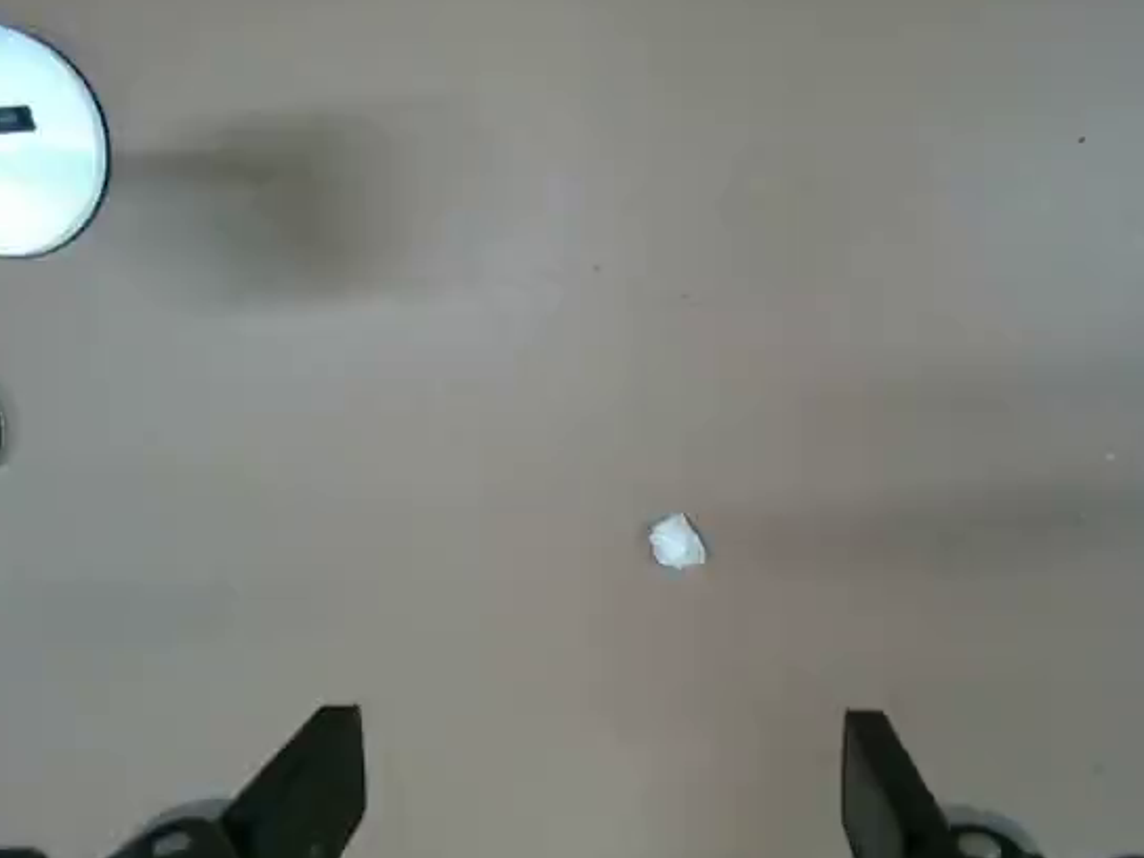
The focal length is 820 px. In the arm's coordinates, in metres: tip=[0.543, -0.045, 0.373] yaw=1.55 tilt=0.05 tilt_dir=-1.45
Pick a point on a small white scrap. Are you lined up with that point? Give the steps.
Small white scrap: pixel (678, 545)
Where the gripper would land: (676, 459)
Error right in the picture: about 0.001 m
Error up in the picture: about -0.055 m
Picture right, in the arm's axes = (cos(yaw), sin(yaw)) = (cos(1.55), sin(1.55)) = (0.021, 1.000)
Picture up, in the arm's axes = (-sin(yaw), cos(yaw)) = (-1.000, 0.021)
Move = error right * picture right + error up * picture up = 0.001 * (0.021, 1.000) + (-0.055) * (-1.000, 0.021) = (0.055, 0.000) m
Target = tip + move = (0.543, -0.045) + (0.055, 0.000) = (0.598, -0.045) m
Length of the move = sqrt(0.055^2 + 0.000^2) = 0.055 m
Lined up (within 0.02 m)? 0.055 >= 0.02, so no
